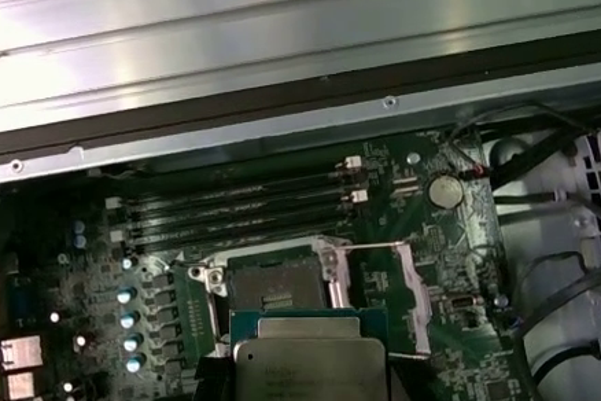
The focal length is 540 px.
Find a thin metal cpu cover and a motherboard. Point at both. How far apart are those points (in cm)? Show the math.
Thin metal cpu cover: pixel (312, 394), depth ≈ 14.2 cm
Motherboard: pixel (140, 257), depth ≈ 33.9 cm
Offset in the image plane ≈ 9.2 cm
Depth offset = 33.9 − 14.2 = 19.7 cm
Total distance = √(offset in the image plane² + depth offset²) = √(9.2² + 19.7²) = 21.7 cm
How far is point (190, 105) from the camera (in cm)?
19.7
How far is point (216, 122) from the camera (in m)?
0.196
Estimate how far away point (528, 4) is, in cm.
37.2
